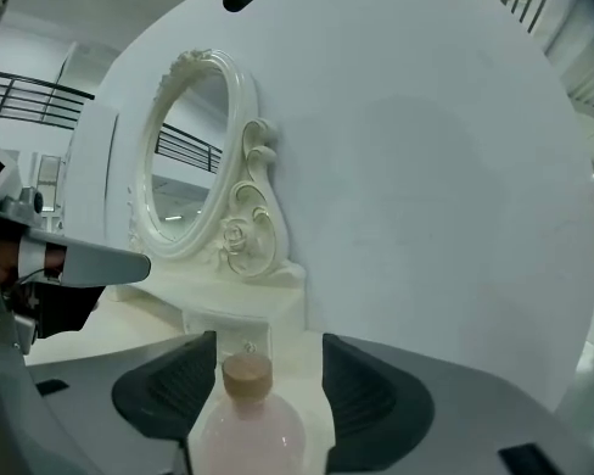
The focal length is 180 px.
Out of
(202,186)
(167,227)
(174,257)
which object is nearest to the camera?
(174,257)

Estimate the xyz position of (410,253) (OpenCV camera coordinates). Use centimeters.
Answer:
(18.1, 2.5, 27.6)

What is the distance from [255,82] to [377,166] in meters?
0.358

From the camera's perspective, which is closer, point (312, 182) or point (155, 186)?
point (312, 182)

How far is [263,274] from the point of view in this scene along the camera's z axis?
0.319 metres

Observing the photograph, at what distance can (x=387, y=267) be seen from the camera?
28.7 centimetres

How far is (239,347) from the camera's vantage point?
203 millimetres

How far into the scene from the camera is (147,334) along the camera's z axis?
10.54 inches

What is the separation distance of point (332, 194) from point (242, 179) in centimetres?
17.3

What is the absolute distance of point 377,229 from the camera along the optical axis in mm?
294

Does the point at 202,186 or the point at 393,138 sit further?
the point at 202,186

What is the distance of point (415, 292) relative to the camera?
0.270 meters

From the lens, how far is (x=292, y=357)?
0.253 metres

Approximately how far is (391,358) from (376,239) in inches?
10.15

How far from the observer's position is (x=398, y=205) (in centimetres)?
28.4

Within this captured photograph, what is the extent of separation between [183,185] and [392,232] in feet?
1.836

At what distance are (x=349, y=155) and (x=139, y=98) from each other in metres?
1.135

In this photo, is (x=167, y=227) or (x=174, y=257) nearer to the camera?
(x=174, y=257)

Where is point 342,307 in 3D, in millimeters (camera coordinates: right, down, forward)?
(81, 120, 309)

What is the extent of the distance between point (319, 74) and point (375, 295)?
441 mm

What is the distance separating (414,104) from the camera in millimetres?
267

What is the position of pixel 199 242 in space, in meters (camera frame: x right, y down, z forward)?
(-0.219, 0.012, 0.375)

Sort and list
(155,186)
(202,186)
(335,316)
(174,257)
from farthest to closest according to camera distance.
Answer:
(155,186)
(202,186)
(174,257)
(335,316)
